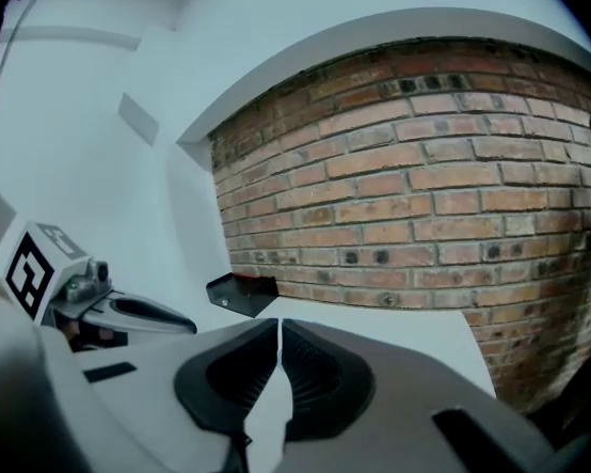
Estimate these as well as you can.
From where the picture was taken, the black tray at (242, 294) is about 469 millimetres away.
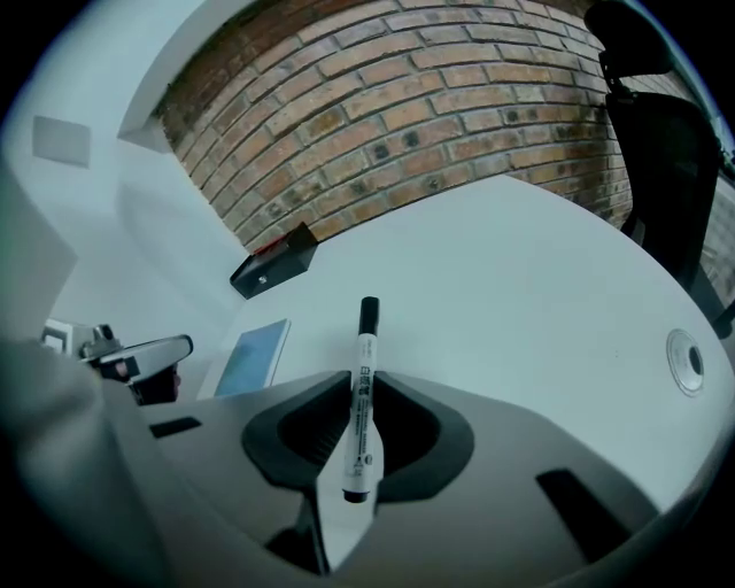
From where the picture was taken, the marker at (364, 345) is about 131 millimetres away.
